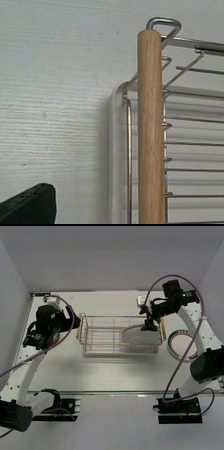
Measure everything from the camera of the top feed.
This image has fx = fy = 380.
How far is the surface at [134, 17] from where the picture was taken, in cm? Estimated at 43.8 cm.
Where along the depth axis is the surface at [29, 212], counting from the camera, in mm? Estimated at 127 mm.
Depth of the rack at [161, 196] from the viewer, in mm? Its depth is about 217 mm.
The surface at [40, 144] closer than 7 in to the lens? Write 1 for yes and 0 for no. 0
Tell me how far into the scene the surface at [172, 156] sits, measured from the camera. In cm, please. Close to 40.2 cm.
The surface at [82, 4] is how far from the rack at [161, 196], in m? About 0.272 m.
